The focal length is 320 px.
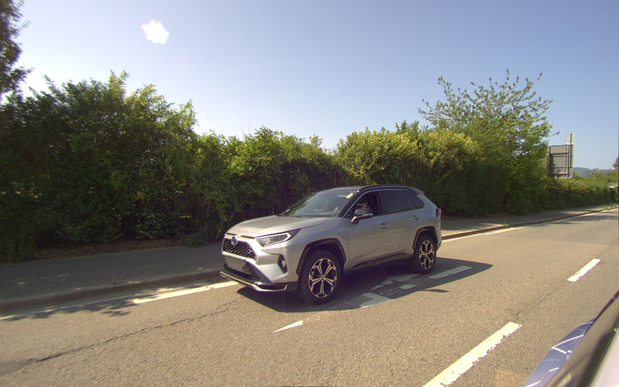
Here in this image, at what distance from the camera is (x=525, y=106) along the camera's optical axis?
20.4 meters

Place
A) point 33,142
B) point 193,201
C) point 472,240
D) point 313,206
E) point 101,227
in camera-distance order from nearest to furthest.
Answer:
point 313,206, point 33,142, point 101,227, point 193,201, point 472,240

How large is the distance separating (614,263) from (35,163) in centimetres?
1272

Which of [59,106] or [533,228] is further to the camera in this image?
[533,228]

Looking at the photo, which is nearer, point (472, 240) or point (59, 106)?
point (59, 106)

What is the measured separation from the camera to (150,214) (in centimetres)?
786

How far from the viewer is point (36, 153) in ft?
22.2

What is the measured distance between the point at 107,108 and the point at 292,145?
5.65m

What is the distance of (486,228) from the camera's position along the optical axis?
44.8 feet

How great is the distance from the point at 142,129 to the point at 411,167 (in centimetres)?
1122

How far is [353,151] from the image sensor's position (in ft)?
44.7

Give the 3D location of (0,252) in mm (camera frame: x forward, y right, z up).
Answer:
(6331, -6032, -1181)

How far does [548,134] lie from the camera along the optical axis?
21155mm

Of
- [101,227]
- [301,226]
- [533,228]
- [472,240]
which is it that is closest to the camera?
[301,226]

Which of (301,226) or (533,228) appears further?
(533,228)

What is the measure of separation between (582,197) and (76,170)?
46.9 metres

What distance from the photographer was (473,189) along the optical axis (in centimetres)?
1778

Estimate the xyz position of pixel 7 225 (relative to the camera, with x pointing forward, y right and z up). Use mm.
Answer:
(6461, -6009, -690)

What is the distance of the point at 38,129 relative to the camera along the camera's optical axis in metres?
6.66

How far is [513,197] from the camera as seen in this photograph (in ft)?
72.9

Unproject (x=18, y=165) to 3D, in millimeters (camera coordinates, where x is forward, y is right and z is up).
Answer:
(7844, -7019, 566)

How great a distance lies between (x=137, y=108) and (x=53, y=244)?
346 cm

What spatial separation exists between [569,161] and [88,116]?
36.9 meters
